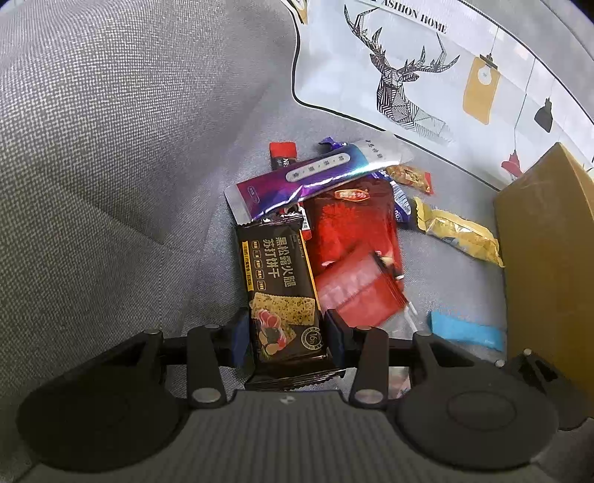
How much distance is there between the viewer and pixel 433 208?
25.4 cm

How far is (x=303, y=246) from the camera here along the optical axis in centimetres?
14.9

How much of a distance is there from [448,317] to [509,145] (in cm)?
36.2

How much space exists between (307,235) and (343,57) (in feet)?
0.978

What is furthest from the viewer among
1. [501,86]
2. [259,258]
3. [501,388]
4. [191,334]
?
[501,86]

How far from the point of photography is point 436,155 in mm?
296

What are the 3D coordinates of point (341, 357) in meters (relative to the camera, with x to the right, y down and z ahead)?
(0.019, 0.042, 0.097)

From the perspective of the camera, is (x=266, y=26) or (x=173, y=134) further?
(x=266, y=26)

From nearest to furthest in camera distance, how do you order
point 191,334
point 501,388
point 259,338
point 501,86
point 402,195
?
1. point 501,388
2. point 191,334
3. point 259,338
4. point 402,195
5. point 501,86

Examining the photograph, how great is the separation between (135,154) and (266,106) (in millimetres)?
165

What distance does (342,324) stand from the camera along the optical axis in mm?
111

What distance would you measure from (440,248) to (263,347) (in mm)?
201

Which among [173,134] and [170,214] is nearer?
[173,134]

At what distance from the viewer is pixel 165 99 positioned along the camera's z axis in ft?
0.290

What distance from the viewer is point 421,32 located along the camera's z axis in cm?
28.5

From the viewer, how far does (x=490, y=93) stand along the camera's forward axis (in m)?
0.315

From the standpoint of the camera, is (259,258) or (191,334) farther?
(259,258)

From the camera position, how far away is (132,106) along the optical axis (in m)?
0.074

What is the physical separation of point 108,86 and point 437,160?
33.3cm

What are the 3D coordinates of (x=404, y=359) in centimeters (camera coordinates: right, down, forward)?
(4.1, 4.0, 8.8)

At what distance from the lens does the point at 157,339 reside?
0.278ft

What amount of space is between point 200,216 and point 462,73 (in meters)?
0.439

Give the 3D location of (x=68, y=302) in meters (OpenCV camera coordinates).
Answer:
(-0.071, 0.018, 0.066)
